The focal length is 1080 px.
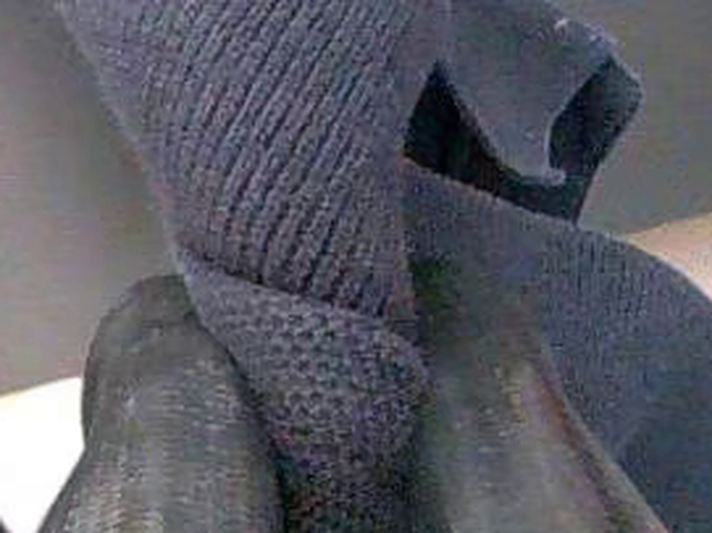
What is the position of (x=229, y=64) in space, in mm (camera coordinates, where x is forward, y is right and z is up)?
(76, -9, 15)

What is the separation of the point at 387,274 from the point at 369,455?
0.013 meters

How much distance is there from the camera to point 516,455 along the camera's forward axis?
0.065m

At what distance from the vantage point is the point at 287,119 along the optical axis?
0.245 feet

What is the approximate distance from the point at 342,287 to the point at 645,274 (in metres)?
0.065

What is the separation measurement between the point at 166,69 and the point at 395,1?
0.058 feet

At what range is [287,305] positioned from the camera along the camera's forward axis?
0.239 feet

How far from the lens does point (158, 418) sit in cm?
6.7

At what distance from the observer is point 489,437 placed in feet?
0.220

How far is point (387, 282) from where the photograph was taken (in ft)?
0.249

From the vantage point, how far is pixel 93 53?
0.083 metres

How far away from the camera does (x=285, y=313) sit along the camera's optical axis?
0.072m

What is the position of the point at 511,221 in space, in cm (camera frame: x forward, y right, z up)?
(11.8, 1.6, 0.5)

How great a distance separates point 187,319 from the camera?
0.254 ft

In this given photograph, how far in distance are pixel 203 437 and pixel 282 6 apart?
0.031 m

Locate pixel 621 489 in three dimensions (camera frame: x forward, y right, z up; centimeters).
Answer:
(6.6, 1.6, -1.3)

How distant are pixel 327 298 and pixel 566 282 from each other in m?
0.053
